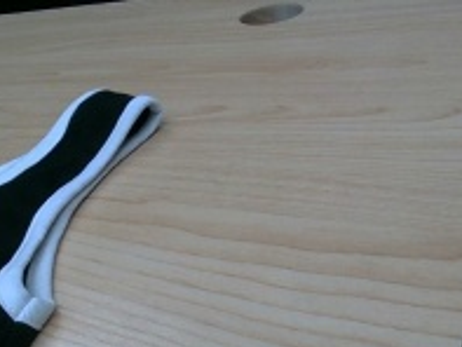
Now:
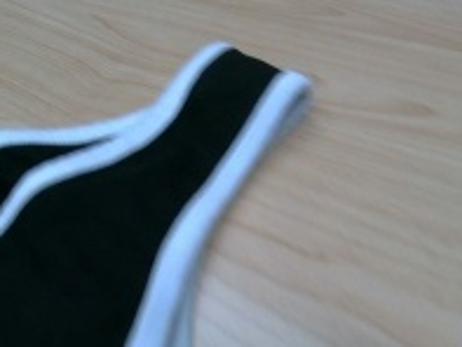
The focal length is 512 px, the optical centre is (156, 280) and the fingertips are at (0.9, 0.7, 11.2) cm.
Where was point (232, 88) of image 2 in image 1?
[101, 114]
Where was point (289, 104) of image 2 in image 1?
[137, 116]
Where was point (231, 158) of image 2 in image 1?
[95, 156]
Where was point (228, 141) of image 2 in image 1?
[96, 149]
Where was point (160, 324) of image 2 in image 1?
[27, 252]
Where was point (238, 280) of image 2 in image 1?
[91, 227]
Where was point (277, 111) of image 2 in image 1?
[129, 121]
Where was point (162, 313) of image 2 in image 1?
[30, 246]
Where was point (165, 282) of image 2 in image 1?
[36, 232]
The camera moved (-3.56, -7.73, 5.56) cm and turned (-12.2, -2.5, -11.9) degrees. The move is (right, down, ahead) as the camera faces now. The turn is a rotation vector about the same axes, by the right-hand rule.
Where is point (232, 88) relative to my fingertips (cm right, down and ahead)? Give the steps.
Match in image 1: (101, 114)
Lens distortion: small
Corrected for the turn = (101, 114) rotated by (12.2, 2.5, 11.9) degrees = (170, -23)
Shift in y = -23 - 88 = -111 px
Pixels from centre = -23 - 280 = -303 px
Depth = (focal length * move down - pixels from centre * move ahead) / shift = (512 * (-7.73) - (-303) * 5.56) / (-111) = (-3957.76 - (-1684.68)) / (-111) = -2273.08 / (-111) = 20.5 cm
Right of the camera = (x - centre x) * depth / focal length = (232 - 156) * 20.5 / 512 = 3.0 cm
Down from the camera = (y - centre y) * depth / focal length = (88 - 280) * 20.5 / 512 = -7.7 cm
From the fingertips = (right, down, depth) - fingertips = (3.0, -7.7, 20.5) - (0.9, 0.7, 11.2) = (2.1, -8.4, 9.3) cm
Between the fingers? no
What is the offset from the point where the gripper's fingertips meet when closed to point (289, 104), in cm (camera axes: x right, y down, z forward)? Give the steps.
Match in image 1: (137, 116)
Lens distortion: small
Corrected for the turn = (137, 116) rotated by (12.2, 2.5, 11.9) degrees = (208, -13)
Shift in y = -13 - 104 = -117 px
Pixels from centre = -13 - 280 = -293 px
Depth = (focal length * move down - pixels from centre * move ahead) / shift = (512 * (-7.73) - (-293) * 5.56) / (-117) = (-3957.76 - (-1629.08)) / (-117) = -2328.68 / (-117) = 19.9 cm
Right of the camera = (x - centre x) * depth / focal length = (289 - 156) * 19.9 / 512 = 5.2 cm
Down from the camera = (y - centre y) * depth / focal length = (104 - 280) * 19.9 / 512 = -6.8 cm
From the fingertips = (right, down, depth) - fingertips = (5.2, -6.8, 19.9) - (0.9, 0.7, 11.2) = (4.3, -7.5, 8.7) cm
Between the fingers? no
